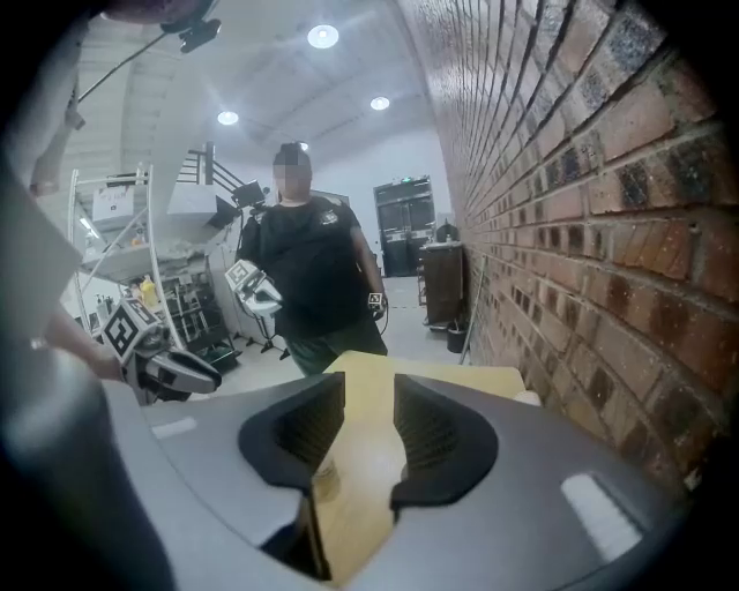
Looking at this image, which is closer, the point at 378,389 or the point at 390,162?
the point at 378,389

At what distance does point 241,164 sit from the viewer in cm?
332.9

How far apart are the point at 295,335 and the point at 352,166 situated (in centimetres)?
584.9

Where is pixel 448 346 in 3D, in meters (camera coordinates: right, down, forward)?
(0.843, 0.630, 1.702)

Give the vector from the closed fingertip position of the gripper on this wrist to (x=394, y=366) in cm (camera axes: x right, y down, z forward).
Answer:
(9.1, 20.9, 43.8)

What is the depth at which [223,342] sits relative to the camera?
1.900 m

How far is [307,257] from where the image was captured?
2.278 ft

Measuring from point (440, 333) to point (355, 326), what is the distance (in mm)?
1634

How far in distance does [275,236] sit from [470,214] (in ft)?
4.751

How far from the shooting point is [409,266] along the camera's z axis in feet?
17.812

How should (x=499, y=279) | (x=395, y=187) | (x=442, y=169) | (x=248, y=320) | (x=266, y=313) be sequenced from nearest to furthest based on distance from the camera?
1. (x=266, y=313)
2. (x=499, y=279)
3. (x=248, y=320)
4. (x=442, y=169)
5. (x=395, y=187)

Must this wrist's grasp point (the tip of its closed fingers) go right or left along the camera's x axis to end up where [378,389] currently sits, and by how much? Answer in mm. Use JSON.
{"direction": "right", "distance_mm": 33}

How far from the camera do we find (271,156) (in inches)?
156.18

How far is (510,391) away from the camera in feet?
1.108

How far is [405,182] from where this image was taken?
4738 mm

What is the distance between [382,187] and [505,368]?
18.610 ft

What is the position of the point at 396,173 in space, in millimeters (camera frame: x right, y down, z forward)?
(835, -3427, 4684)

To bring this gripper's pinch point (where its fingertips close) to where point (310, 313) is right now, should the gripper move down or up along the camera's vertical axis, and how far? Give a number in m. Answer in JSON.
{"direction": "down", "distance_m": 0.059}

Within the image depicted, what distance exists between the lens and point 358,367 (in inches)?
22.03

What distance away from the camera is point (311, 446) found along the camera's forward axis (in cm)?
6.5

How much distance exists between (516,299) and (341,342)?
716mm

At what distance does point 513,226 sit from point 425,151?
17.737ft

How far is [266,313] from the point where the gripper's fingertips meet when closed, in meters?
0.425

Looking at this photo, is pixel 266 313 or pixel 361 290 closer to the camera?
pixel 266 313

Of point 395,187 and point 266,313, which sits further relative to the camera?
point 395,187

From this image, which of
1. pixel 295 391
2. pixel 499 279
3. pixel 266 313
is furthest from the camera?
pixel 499 279

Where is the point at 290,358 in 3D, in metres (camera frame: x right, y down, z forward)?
(-0.953, 0.863, 1.931)
